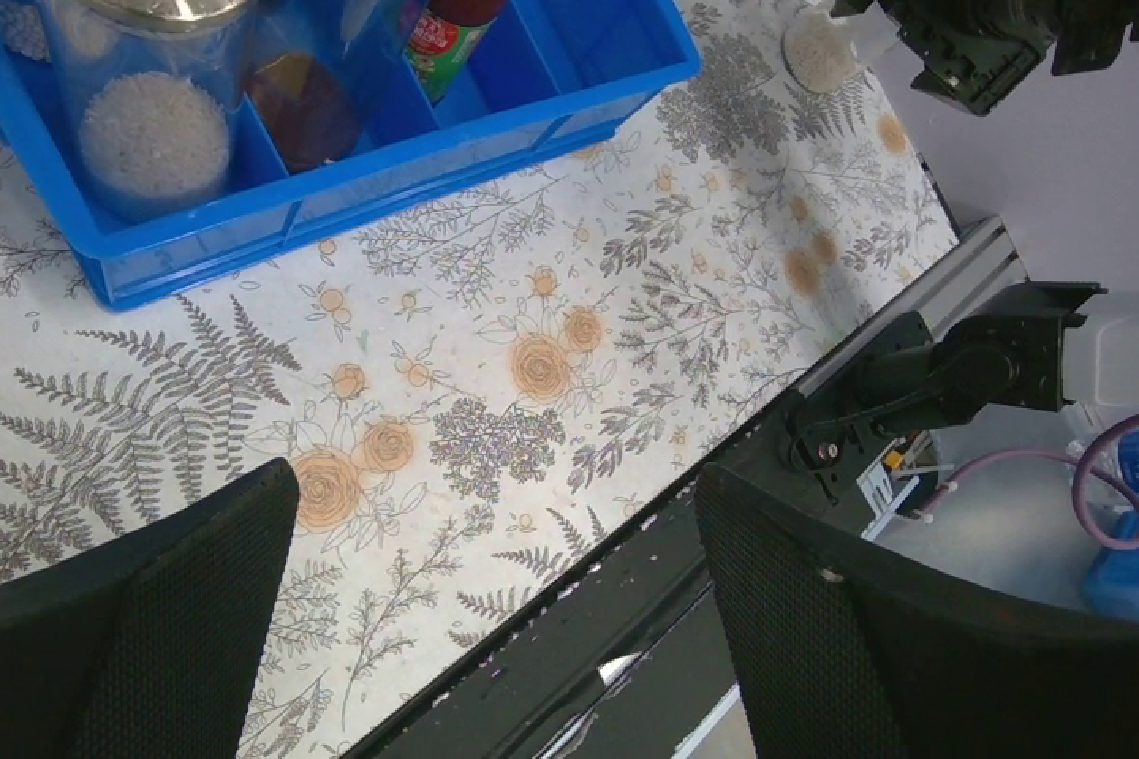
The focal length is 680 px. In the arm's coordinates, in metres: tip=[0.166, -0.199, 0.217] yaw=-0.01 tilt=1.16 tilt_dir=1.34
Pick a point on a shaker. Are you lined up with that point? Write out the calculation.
Shaker: at (147, 56)
Spot straight below the gripper: (311, 515)
Gap right in the picture ≈ -0.085 m
Gap up in the picture ≈ 0.131 m
Picture right, in the arm's axes = (cos(yaw), sin(yaw)) = (cos(-0.01), sin(-0.01)) = (1.000, -0.010)
Picture up, in the arm's axes = (-sin(yaw), cos(yaw)) = (0.010, 1.000)
Move = gap right · picture right + gap up · picture up = -0.085 · (1.000, -0.010) + 0.131 · (0.010, 1.000) = (-0.084, 0.132) m
Goal = tip + move = (0.166, -0.199) + (-0.084, 0.132) = (0.082, -0.067) m
Distance to move = √((-0.084)² + 0.132²) = 0.156 m
Lined up (within 0.02 m)? 0.156 ≥ 0.02, so no
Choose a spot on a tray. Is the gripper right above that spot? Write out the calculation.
Tray: at (576, 59)
Spot straight below the gripper: (311, 515)
Gap right in the picture ≈ 0.148 m
Gap up in the picture ≈ 0.300 m
Picture right, in the arm's axes = (cos(yaw), sin(yaw)) = (cos(-0.01), sin(-0.01)) = (1.000, -0.010)
Picture up, in the arm's axes = (-sin(yaw), cos(yaw)) = (0.010, 1.000)
Move = gap right · picture right + gap up · picture up = 0.148 · (1.000, -0.010) + 0.300 · (0.010, 1.000) = (0.151, 0.299) m
Goal = tip + move = (0.166, -0.199) + (0.151, 0.299) = (0.317, 0.100) m
Distance to move = √(0.151² + 0.299²) = 0.335 m
Lined up (within 0.02 m)? 0.335 ≥ 0.02, so no
